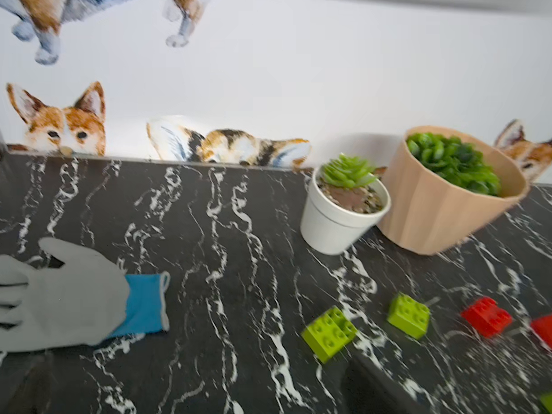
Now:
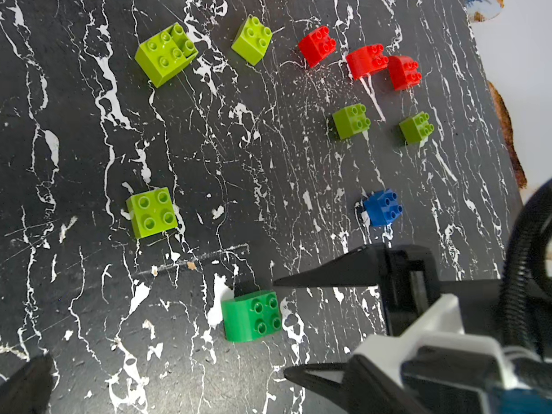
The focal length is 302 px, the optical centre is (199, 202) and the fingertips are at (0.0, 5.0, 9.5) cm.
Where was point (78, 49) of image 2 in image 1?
[258, 329]
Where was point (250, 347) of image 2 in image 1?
out of view
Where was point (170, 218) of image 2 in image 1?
out of view
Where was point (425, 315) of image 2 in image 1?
out of view
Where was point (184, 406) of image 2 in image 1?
out of view
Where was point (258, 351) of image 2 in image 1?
out of view
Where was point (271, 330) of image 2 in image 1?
out of view
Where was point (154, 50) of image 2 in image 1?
[319, 332]
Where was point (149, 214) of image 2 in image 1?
out of view
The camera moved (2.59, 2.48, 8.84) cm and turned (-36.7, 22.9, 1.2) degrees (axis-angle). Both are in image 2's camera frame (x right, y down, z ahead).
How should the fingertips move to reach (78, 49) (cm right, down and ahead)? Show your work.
Match in image 1: (258, 329)
Lens distortion: small, but non-square pixels can throw off triangulation
Depth ≈ 25.2 cm
Right of the camera ≈ -10.1 cm
Down from the camera ≈ -12.0 cm
From the fingertips = (right, down, depth) - fingertips = (-10.1, -12.0, 25.2) - (0.0, 5.0, 9.5) = (-10.1, -17.0, 15.7) cm
If I closed now, would that point be between the fingertips? no
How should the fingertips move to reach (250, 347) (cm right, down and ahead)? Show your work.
Match in image 1: out of view, so can't triangulate
Depth ≈ 27.3 cm
Right of the camera ≈ 4.6 cm
Down from the camera ≈ 12.3 cm
From the fingertips = (right, down, depth) - fingertips = (4.6, 12.3, 27.3) - (0.0, 5.0, 9.5) = (4.6, 7.3, 17.8) cm
If I closed now, would that point be between the fingertips? no
